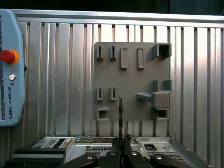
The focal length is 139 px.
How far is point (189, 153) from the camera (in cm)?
28.9
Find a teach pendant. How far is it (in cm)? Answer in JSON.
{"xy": [10, 70], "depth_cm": 33.6}
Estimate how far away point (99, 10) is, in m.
1.183
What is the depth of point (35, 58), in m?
0.379
